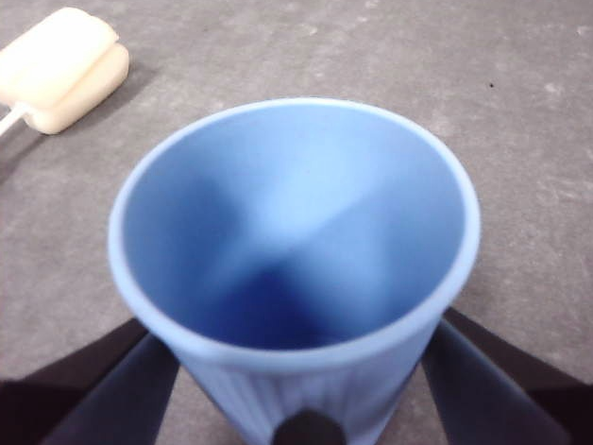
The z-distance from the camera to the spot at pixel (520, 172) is 23.8 centimetres.
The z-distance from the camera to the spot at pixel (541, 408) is 7.4 centimetres.
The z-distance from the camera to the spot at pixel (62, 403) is 7.1 centimetres.
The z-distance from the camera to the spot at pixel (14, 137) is 27.9 centimetres.
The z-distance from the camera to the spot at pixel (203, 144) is 10.7 centimetres.
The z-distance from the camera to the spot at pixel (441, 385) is 11.0 centimetres.
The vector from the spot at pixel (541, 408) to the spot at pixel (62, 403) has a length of 8.1 centimetres.
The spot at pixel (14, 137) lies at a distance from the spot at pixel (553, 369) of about 31.6 centimetres.
